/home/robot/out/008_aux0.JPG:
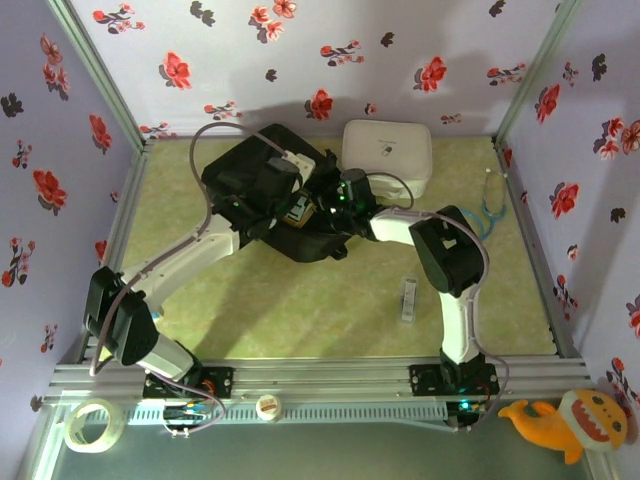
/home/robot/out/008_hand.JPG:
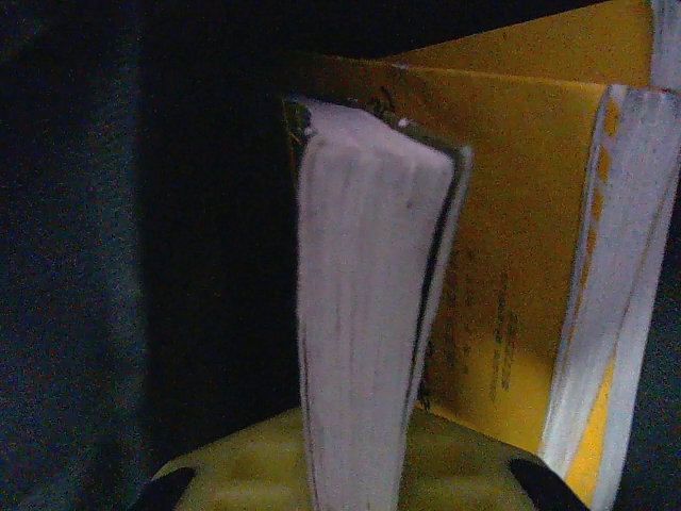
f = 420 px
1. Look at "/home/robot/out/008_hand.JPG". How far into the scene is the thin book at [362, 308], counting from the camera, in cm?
5.0
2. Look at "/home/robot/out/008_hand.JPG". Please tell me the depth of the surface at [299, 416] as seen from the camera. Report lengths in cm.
8.2
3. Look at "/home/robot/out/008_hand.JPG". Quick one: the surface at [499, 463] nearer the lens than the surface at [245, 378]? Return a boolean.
True
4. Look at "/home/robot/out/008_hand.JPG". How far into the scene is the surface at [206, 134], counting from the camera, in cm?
12.3
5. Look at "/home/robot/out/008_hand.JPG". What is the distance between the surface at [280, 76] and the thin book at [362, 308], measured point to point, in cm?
8.7
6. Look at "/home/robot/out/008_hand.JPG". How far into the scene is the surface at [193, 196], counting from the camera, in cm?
12.8
